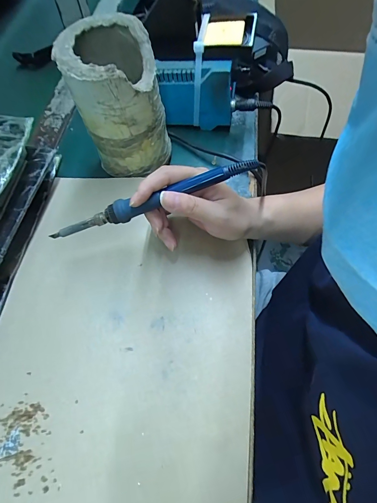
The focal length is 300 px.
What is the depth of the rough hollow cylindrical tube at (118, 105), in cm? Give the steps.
Opposite edges: (81, 18), (152, 172)
Actual size across the line of sight ≈ 20.4 cm
Apparent size = √((152 - 81)² + (172 - 18)²) = 170 px
Distance from the camera = focal length × actual size / apparent size = 300 × 20.4 / 170 = 36.0 cm
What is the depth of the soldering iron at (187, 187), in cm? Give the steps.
Opposite edges: (52, 238), (250, 160)
Actual size across the line of sight ≈ 20.3 cm
Apparent size = √((250 - 52)² + (238 - 160)²) = 213 px
Distance from the camera = focal length × actual size / apparent size = 300 × 20.3 / 213 = 28.6 cm
